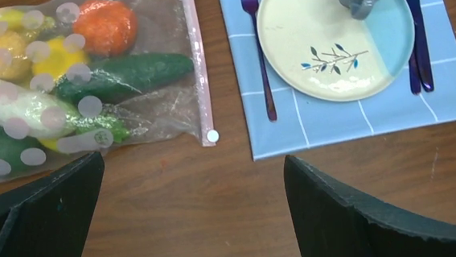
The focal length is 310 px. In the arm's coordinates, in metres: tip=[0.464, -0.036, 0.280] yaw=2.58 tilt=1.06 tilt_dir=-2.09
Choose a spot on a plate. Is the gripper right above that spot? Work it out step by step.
Plate: at (335, 57)
Going straight down, the gripper lands at: (212, 172)
Offset right in the image ≈ 0.165 m
Offset up in the image ≈ 0.150 m
Image right, in the arm's axes = (cos(yaw), sin(yaw)) = (cos(2.58), sin(2.58)) = (-0.846, 0.533)
Image up, in the arm's axes = (-sin(yaw), cos(yaw)) = (-0.533, -0.846)
Move = offset right × image right + offset up × image up = 0.165 × (-0.846, 0.533) + 0.150 × (-0.533, -0.846) = (-0.220, -0.039) m
Goal = tip + move = (0.464, -0.036) + (-0.220, -0.039) = (0.244, -0.075) m
Distance to move = √((-0.220)² + (-0.039)²) = 0.223 m
Lined up (within 0.02 m)? 0.223 ≥ 0.02, so no
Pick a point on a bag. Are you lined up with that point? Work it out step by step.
Bag: at (96, 68)
Going straight down, the gripper lands at: (212, 172)
Offset right in the image ≈ -0.128 m
Offset up in the image ≈ 0.112 m
Image right, in the arm's axes = (cos(yaw), sin(yaw)) = (cos(2.58), sin(2.58)) = (-0.846, 0.533)
Image up, in the arm's axes = (-sin(yaw), cos(yaw)) = (-0.533, -0.846)
Move = offset right × image right + offset up × image up = -0.128 × (-0.846, 0.533) + 0.112 × (-0.533, -0.846) = (0.049, -0.163) m
Goal = tip + move = (0.464, -0.036) + (0.049, -0.163) = (0.513, -0.199) m
Distance to move = √(0.049² + (-0.163)²) = 0.170 m
Lined up (within 0.02 m)? 0.170 ≥ 0.02, so no
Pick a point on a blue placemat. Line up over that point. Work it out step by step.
Blue placemat: at (310, 122)
Going straight down, the gripper lands at: (212, 172)
Offset right in the image ≈ 0.128 m
Offset up in the image ≈ 0.065 m
Image right, in the arm's axes = (cos(yaw), sin(yaw)) = (cos(2.58), sin(2.58)) = (-0.846, 0.533)
Image up, in the arm's axes = (-sin(yaw), cos(yaw)) = (-0.533, -0.846)
Move = offset right × image right + offset up × image up = 0.128 × (-0.846, 0.533) + 0.065 × (-0.533, -0.846) = (-0.143, 0.013) m
Goal = tip + move = (0.464, -0.036) + (-0.143, 0.013) = (0.321, -0.023) m
Distance to move = √((-0.143)² + 0.013²) = 0.144 m
Lined up to begin with (within 0.02 m)? 0.144 ≥ 0.02, so no
